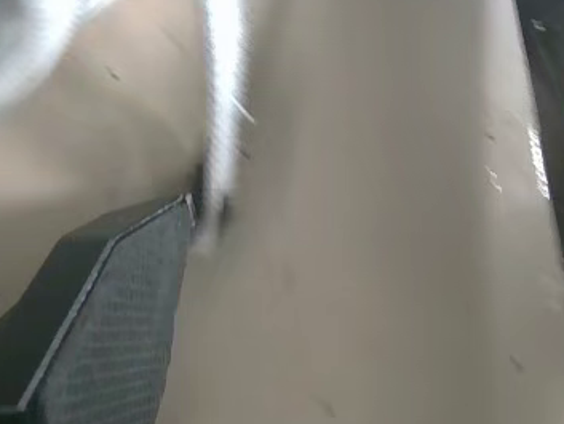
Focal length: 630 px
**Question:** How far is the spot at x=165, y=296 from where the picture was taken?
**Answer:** It's roughly 9.3 centimeters from the lens.

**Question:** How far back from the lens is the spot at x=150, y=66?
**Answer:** The depth is 15.1 centimeters.

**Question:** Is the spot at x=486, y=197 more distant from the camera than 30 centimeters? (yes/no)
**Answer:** no

